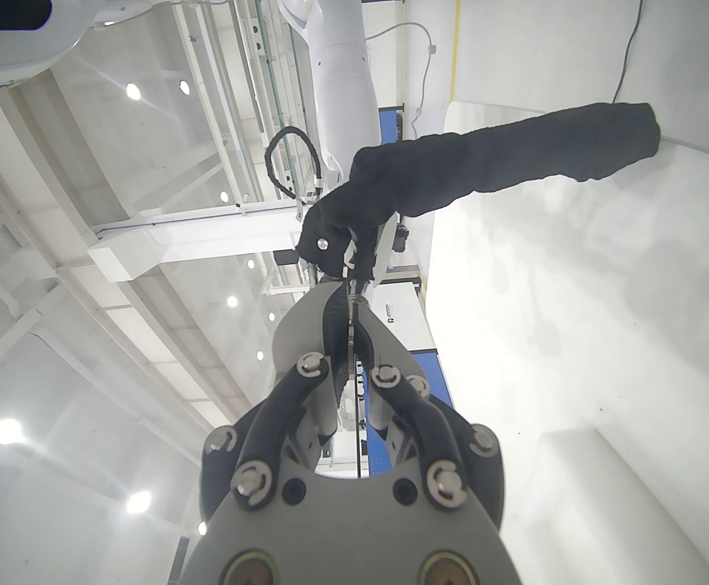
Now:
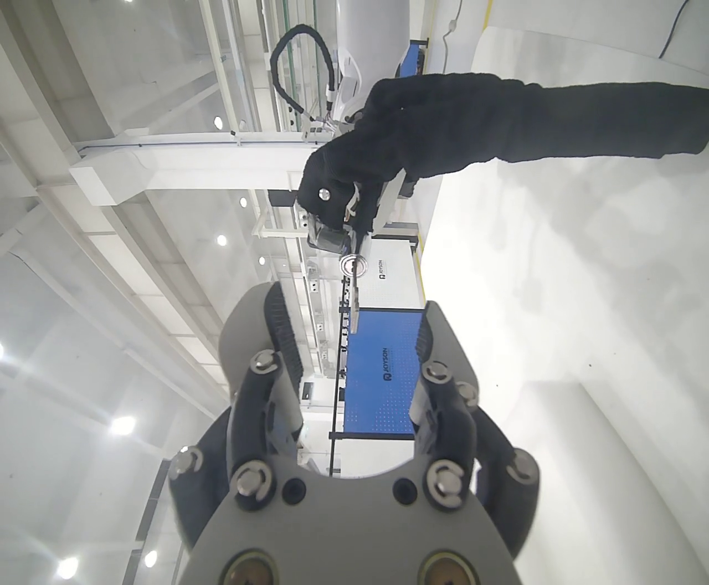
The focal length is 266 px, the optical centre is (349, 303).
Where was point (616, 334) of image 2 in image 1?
[617, 378]
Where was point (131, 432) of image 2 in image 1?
[148, 509]
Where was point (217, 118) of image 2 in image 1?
[222, 193]
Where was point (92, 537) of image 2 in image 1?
out of view
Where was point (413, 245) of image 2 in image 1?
[417, 286]
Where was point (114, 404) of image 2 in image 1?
[130, 478]
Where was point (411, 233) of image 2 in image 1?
[413, 275]
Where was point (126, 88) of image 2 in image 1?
[139, 176]
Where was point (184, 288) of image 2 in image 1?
[197, 352]
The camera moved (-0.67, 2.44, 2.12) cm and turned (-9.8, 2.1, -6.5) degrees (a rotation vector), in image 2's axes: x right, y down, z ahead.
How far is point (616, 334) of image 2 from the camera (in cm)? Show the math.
Match in image 1: (617, 378)
Lens distortion: too large to triangulate
Depth: about 19.6 cm
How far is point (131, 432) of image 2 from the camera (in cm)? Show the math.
Match in image 1: (148, 509)
Lens distortion: too large to triangulate
Depth: about 444.5 cm
